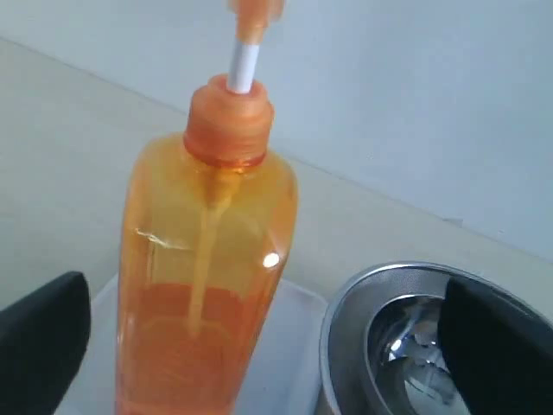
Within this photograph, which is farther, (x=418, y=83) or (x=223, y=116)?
(x=418, y=83)

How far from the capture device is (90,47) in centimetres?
64.4

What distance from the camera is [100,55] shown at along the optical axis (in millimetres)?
645

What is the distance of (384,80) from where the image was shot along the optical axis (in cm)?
52.1

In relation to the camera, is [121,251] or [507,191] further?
[507,191]

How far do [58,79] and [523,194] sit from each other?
66.2 cm

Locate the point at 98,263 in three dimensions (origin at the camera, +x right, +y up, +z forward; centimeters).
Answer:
(-16.4, -6.8, 39.7)

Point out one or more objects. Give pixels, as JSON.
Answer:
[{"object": "bottle", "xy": [208, 286]}]

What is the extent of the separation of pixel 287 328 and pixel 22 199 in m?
0.298

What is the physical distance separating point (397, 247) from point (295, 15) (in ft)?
1.005

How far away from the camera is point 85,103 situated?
60.9 centimetres

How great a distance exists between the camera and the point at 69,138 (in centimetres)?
53.8

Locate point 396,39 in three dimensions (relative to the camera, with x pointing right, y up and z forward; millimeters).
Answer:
(139, 173, 492)

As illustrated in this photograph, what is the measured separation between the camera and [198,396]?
240 millimetres

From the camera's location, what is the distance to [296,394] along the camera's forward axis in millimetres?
334

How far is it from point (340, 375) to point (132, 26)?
0.533m

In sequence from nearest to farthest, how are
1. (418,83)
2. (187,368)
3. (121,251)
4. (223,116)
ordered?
(223,116) < (187,368) < (121,251) < (418,83)

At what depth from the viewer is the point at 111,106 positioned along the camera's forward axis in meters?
0.618
